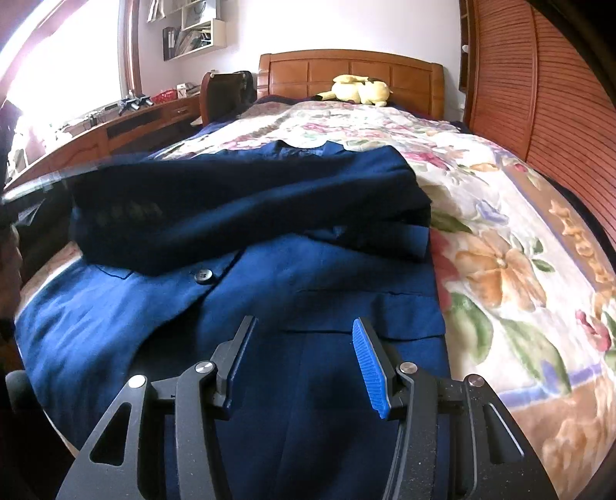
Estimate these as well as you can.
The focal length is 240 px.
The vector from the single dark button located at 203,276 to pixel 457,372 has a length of 0.240 meters.
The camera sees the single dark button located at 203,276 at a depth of 0.217 meters.
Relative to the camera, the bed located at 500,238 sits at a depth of 0.276 meters.
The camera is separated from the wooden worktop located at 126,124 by 0.902 meters.
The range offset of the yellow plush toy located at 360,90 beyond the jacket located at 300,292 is 1.000 meters.
